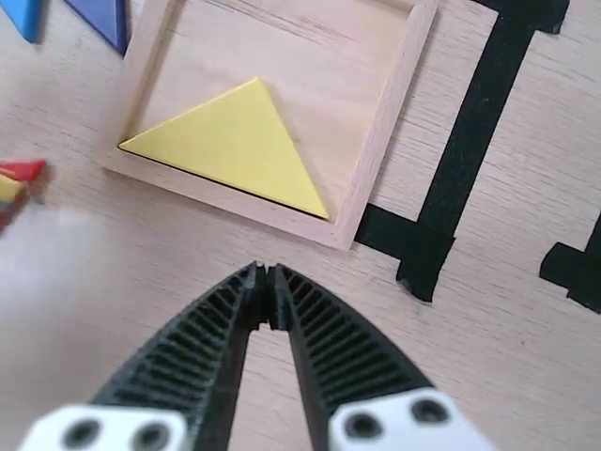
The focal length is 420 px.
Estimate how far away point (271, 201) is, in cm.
18.9
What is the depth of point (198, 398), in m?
0.080
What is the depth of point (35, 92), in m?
0.193
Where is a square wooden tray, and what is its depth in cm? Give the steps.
Position in the image: (380, 149)
Opposite edges: (133, 36), (394, 127)
Apparent size = √((394 - 133)² + (127 - 36)²) = 276 px
Real size ≈ 12.1 cm
Distance from the camera = focal length × real size / apparent size = 420 × 12.1 / 276 = 18.4 cm
